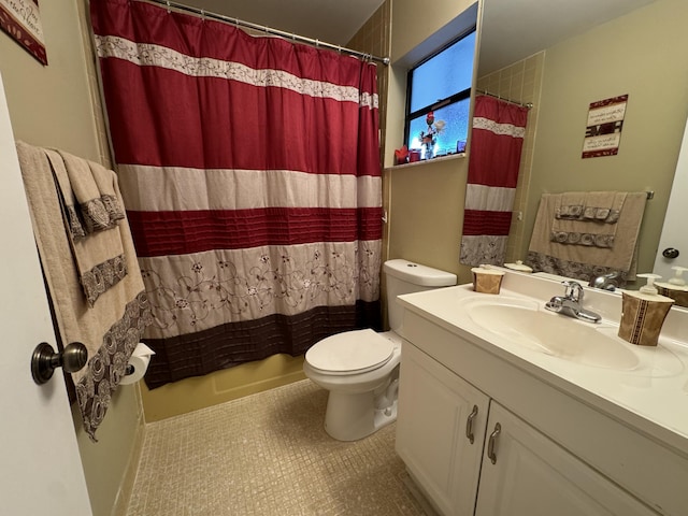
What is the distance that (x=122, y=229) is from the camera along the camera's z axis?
3.37 ft

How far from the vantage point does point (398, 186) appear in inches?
70.2

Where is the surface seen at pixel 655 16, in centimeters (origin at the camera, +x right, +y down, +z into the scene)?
(89, -69, 79)

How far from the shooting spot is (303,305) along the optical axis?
1.74 m

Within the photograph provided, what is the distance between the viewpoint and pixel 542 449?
25.3 inches

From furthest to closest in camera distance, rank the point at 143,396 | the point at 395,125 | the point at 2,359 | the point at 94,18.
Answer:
1. the point at 395,125
2. the point at 143,396
3. the point at 94,18
4. the point at 2,359

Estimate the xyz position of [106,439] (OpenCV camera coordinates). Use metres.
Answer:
(-0.87, 0.66, 1.01)

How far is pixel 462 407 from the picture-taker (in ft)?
2.77

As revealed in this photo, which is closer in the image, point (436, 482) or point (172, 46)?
point (436, 482)

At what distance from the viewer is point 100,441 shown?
0.95 m

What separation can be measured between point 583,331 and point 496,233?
1.74ft

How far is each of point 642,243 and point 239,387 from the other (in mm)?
1970

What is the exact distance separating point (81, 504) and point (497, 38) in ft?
6.37

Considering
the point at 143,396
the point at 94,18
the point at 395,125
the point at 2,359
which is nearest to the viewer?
the point at 2,359

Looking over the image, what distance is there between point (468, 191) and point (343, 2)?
1373 mm

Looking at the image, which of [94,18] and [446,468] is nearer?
[446,468]

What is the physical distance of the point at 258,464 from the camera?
4.17 feet

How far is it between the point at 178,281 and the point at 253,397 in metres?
0.86

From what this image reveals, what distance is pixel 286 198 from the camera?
5.17ft

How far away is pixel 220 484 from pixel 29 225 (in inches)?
49.0

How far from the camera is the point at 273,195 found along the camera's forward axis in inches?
61.8

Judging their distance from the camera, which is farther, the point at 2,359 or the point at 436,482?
the point at 436,482

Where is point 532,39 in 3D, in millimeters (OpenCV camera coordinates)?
(723, -838, 1056)
